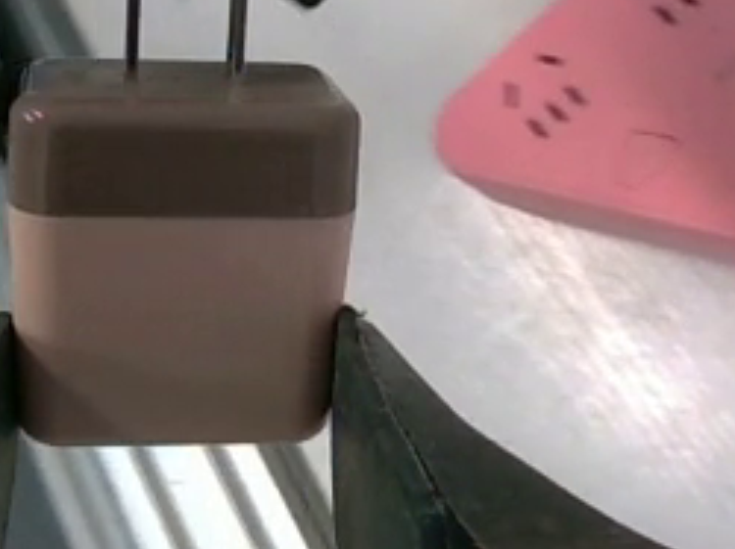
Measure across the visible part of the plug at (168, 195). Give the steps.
Real size ≈ 4.0 cm
Edge pixels: (10, 195), (354, 195)
Apparent size = 354 - 10 = 344 px
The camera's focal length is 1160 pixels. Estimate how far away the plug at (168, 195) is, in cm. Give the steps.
Distance from the camera = focal length × real size / apparent size = 1160 × 4.0 / 344 = 13.5 cm
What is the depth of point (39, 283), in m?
0.14
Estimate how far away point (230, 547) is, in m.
0.38
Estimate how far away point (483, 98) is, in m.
0.32
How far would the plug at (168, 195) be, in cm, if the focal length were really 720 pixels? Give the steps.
Distance from the camera = focal length × real size / apparent size = 720 × 4.0 / 344 = 8.4 cm
